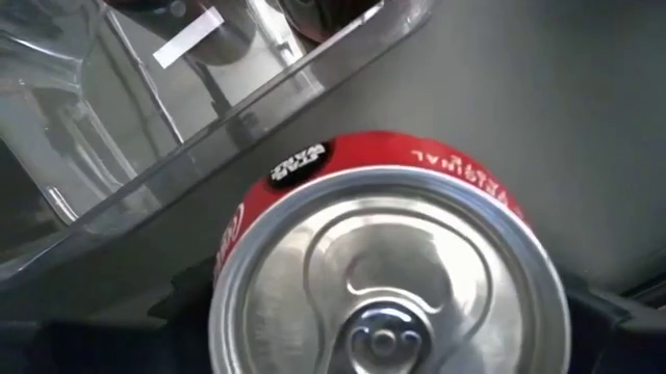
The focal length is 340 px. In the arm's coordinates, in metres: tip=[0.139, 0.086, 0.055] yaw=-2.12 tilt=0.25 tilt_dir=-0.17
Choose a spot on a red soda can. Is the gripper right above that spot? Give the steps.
Red soda can: pixel (390, 271)
Spot straight below the gripper: (367, 246)
Gap right in the image ~ 0.004 m
Gap up in the image ~ 0.008 m, after correcting for the viewing angle (in raw pixels, the point is below the landing spot)
Image right, in the arm's axes = (cos(yaw), sin(yaw)) = (cos(-2.12), sin(-2.12)) = (-0.522, -0.853)
Image up, in the arm's axes = (-sin(yaw), cos(yaw)) = (0.853, -0.522)
Move = gap right * image right + gap up * image up = 0.004 * (-0.522, -0.853) + 0.008 * (0.853, -0.522) = (0.005, -0.008) m
New position = tip + move = (0.139, 0.086) + (0.005, -0.008) = (0.144, 0.078) m
Distance to move = sqrt(0.005**2 + (-0.008)**2) = 0.009 m
Lined up (within 0.02 m)? 0.009 < 0.02, so yes
